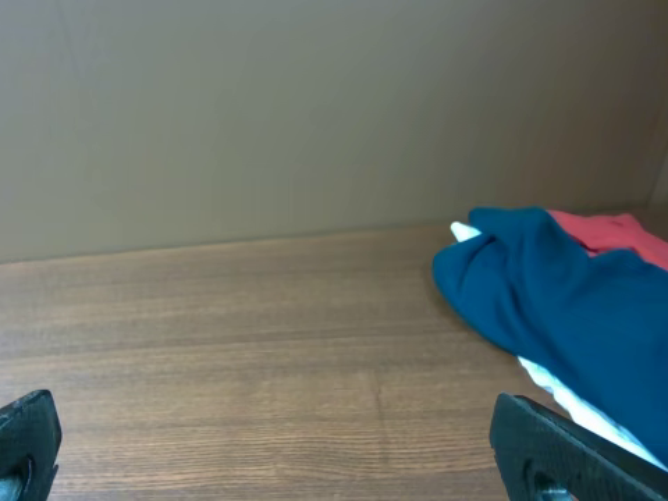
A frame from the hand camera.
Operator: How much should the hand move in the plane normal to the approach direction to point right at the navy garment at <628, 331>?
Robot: right: 0.244 meters, then down: 0.115 meters
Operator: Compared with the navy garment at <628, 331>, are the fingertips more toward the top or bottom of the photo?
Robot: bottom
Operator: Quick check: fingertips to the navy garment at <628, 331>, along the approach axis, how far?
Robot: 0.196 meters
